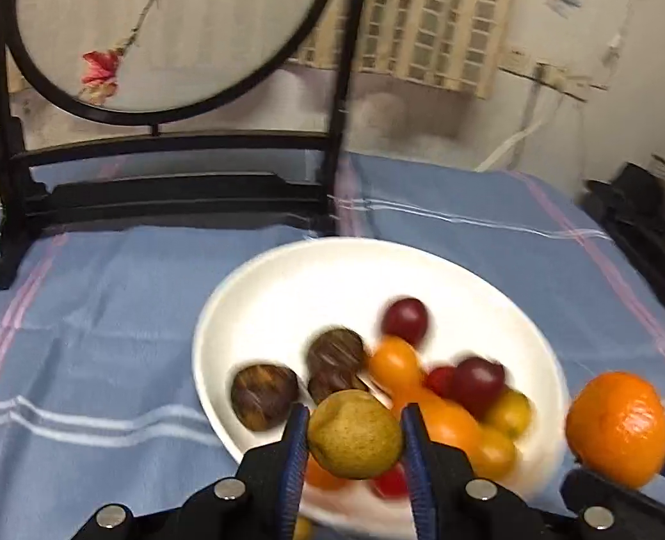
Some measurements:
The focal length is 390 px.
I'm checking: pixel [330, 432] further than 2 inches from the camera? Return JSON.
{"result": true}

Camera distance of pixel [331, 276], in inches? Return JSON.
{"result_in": 13.1}

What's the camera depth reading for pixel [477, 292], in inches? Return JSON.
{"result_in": 12.8}

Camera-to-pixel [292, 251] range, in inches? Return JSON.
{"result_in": 12.8}

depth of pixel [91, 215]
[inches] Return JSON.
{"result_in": 13.8}

